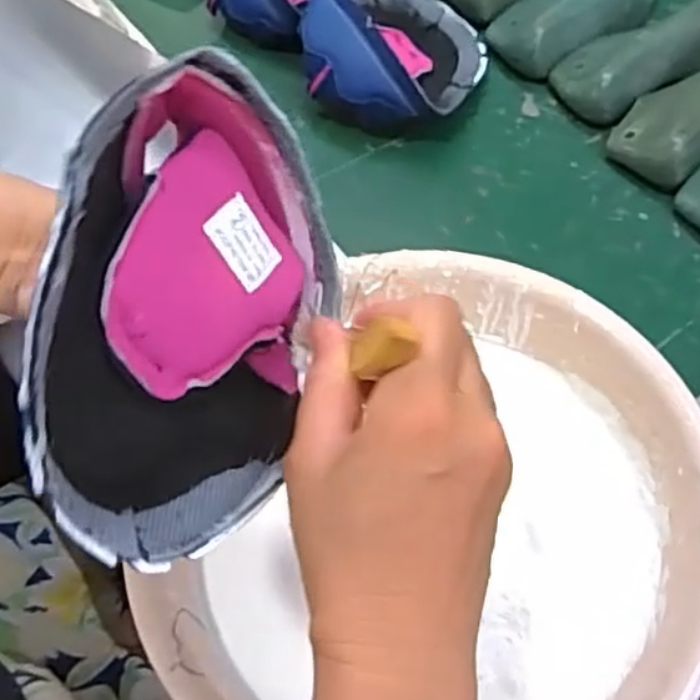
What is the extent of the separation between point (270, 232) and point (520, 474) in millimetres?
232

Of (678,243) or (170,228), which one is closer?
(170,228)

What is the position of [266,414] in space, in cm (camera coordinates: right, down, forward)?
(-3.6, 2.9, 35.3)

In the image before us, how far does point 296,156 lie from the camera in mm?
338

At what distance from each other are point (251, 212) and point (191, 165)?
3.1 cm

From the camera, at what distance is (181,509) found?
0.292m

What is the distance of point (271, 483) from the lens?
0.324 meters

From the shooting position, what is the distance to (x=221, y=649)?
1.365 ft

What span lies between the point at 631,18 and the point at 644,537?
23.63 inches

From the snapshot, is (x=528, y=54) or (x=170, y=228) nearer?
(x=170, y=228)

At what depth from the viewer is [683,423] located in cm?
42.6

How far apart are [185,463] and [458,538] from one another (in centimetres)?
11.1

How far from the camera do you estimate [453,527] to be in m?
0.250

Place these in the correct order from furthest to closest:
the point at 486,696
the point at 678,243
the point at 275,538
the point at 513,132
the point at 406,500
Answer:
the point at 513,132 → the point at 678,243 → the point at 275,538 → the point at 486,696 → the point at 406,500

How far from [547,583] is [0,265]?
1.055 feet

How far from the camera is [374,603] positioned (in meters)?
0.244

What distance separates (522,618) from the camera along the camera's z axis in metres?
0.422

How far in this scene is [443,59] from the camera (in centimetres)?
82.3

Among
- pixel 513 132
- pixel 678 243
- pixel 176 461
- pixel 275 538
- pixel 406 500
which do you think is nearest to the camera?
pixel 406 500

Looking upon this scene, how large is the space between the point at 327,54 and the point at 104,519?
56.3cm

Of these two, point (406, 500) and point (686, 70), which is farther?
point (686, 70)

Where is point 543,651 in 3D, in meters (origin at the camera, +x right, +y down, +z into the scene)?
(0.105, 0.165, 0.415)

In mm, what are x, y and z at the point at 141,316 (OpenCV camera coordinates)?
(-75, -12, 297)
